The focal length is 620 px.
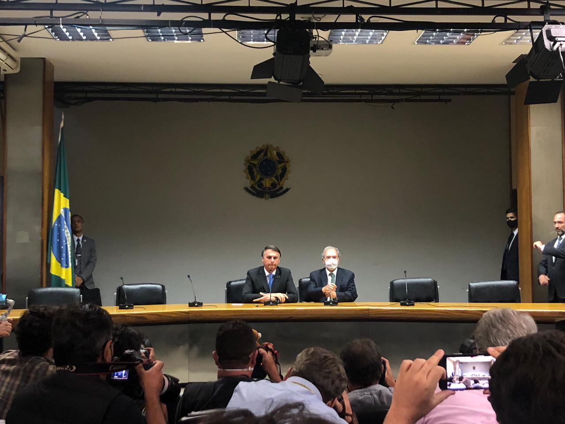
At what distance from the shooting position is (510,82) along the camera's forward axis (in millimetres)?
5641

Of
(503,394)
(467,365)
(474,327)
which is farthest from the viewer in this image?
(474,327)

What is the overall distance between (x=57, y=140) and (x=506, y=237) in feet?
22.4

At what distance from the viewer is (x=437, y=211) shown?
9352 millimetres

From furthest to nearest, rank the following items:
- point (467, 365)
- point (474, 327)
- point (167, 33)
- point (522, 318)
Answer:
point (167, 33)
point (474, 327)
point (522, 318)
point (467, 365)

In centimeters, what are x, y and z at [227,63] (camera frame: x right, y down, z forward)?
(-63, -172, 718)

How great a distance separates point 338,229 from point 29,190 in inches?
174

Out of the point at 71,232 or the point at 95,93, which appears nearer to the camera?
the point at 71,232

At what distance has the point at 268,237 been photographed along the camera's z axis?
9227 mm

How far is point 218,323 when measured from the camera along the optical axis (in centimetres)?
507

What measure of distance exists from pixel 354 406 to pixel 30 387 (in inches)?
48.2

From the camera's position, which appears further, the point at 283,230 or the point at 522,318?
the point at 283,230

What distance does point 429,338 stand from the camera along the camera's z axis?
16.5ft

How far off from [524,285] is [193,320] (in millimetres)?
4253

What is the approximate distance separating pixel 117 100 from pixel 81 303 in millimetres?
7273

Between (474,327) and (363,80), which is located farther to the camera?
(363,80)

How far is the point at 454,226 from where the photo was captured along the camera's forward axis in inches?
368

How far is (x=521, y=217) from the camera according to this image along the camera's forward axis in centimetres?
750

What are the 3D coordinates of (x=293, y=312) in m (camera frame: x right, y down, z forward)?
(0.09, 0.81, 5.00)

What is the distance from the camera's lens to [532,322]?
2.27m

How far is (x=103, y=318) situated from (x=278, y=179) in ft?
24.2

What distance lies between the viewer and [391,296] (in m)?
5.82

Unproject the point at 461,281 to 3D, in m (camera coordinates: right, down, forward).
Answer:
(2.69, 1.05, 9.28)
